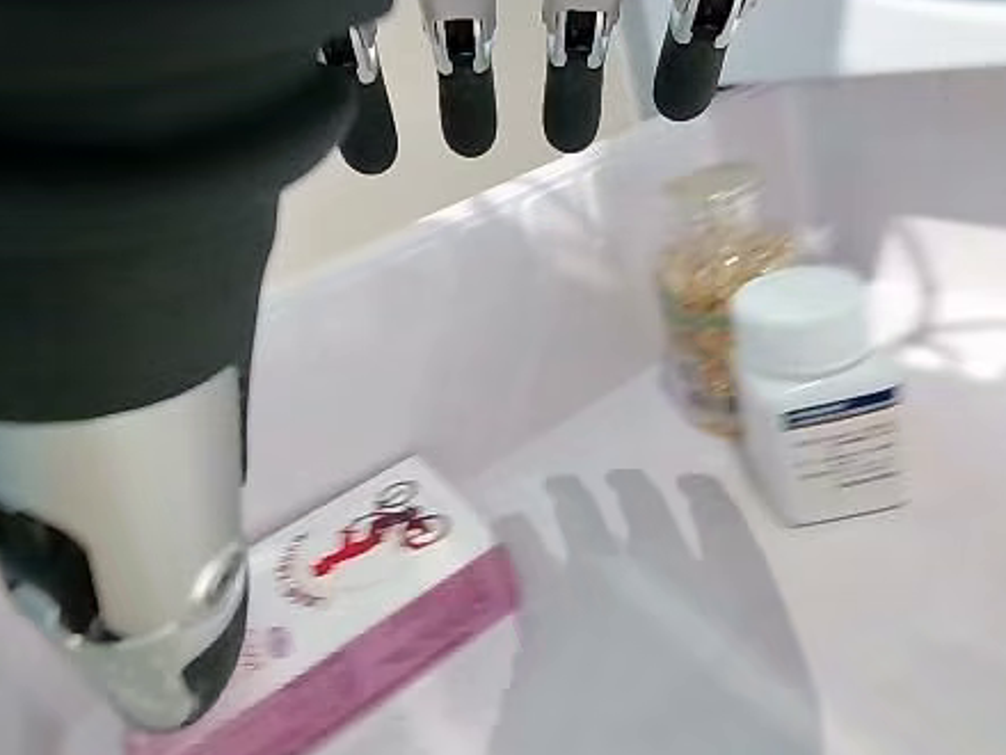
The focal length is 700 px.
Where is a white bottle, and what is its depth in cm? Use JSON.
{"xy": [817, 394], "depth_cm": 20.7}
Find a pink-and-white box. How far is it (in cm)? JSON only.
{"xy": [387, 577], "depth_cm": 21.5}
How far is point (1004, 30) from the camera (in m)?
0.19
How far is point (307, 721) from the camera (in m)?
0.20
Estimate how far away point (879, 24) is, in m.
0.22
